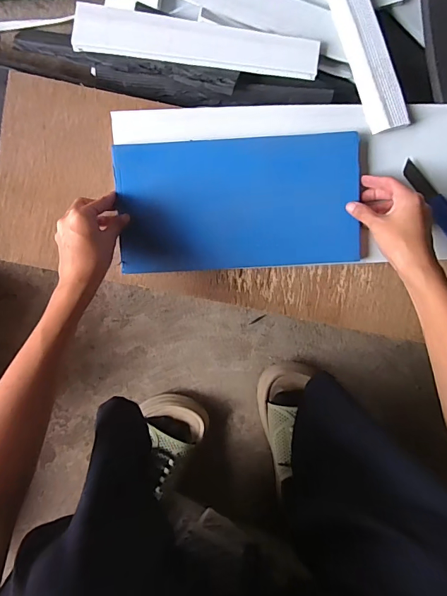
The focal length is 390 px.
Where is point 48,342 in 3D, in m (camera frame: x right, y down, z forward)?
(-0.155, 0.040, 0.341)

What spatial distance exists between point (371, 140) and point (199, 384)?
1.297 ft

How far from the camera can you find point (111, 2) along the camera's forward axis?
0.47m

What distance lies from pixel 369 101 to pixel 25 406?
18.91 inches

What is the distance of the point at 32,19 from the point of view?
0.49m

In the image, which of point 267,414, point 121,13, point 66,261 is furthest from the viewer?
point 267,414

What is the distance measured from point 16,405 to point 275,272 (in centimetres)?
32.3

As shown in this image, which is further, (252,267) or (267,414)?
(267,414)

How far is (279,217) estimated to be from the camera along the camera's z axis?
487 millimetres

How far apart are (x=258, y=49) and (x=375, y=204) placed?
0.23 metres

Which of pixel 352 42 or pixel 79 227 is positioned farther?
pixel 352 42

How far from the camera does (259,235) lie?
0.49 metres

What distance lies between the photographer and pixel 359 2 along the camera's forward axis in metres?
0.45

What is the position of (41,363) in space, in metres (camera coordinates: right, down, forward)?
(-0.158, 0.056, 0.333)

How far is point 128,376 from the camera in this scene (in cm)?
57.4

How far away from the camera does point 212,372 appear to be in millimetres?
587

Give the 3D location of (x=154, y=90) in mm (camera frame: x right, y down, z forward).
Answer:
(-86, -257, 466)

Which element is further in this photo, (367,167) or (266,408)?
(266,408)

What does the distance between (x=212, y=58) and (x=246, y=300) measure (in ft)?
0.96

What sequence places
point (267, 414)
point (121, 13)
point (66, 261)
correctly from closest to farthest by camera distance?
1. point (66, 261)
2. point (121, 13)
3. point (267, 414)

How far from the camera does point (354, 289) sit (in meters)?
0.51

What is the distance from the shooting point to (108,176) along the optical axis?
462 millimetres

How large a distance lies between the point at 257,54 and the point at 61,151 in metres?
0.26
